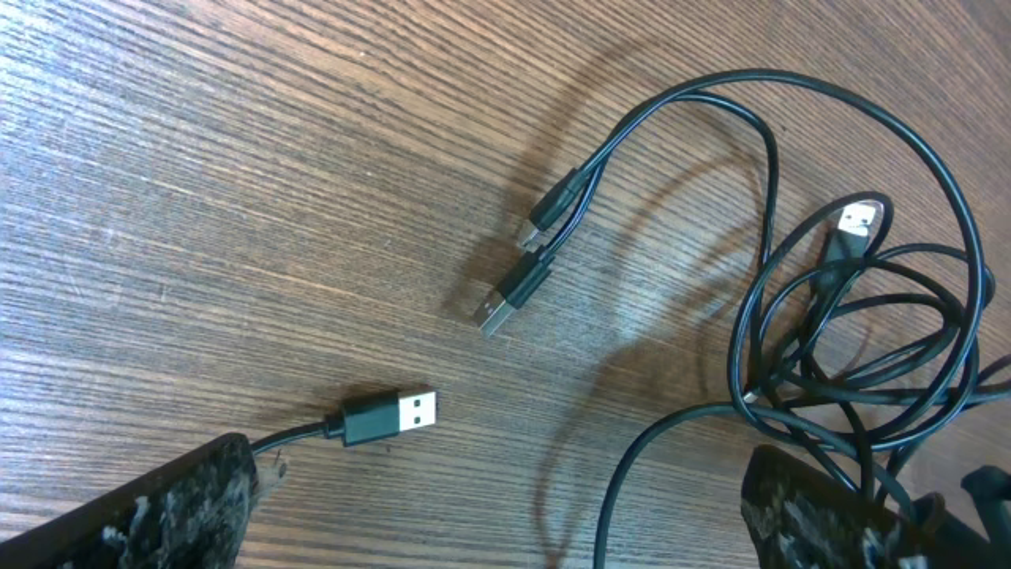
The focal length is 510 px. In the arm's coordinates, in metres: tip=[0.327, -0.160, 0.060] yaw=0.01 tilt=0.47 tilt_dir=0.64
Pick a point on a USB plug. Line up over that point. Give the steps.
USB plug: at (389, 414)
Spot straight below the gripper: (414, 352)
Gap right in the image ~ -0.009 m
Gap up in the image ~ -0.017 m
Image right, in the arm's axes = (cos(yaw), sin(yaw)) = (cos(0.01), sin(0.01)) = (1.000, 0.010)
Image up, in the arm's axes = (-sin(yaw), cos(yaw)) = (-0.010, 1.000)
Move = gap right * image right + gap up * image up = -0.009 * (1.000, 0.010) + (-0.017) * (-0.010, 1.000) = (-0.009, -0.017) m
Target = tip + move = (0.327, -0.160) + (-0.009, -0.017) = (0.318, -0.177) m
Distance to move = sqrt((-0.009)**2 + (-0.017)**2) = 0.019 m
Lined up already (within 0.02 m)? 0.019 < 0.02, so yes
